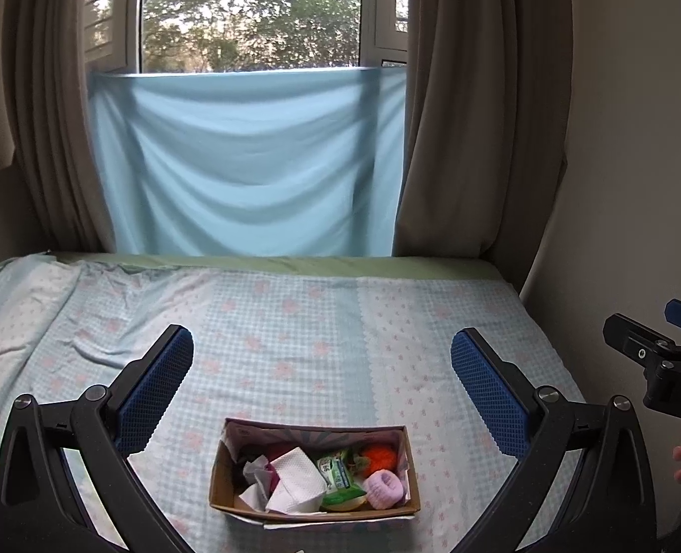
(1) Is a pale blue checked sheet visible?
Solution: yes
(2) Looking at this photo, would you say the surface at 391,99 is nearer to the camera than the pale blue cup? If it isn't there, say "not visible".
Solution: not visible
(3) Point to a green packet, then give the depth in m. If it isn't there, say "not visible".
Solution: 336,472, 0.443 m
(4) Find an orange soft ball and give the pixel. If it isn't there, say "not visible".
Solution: 378,458
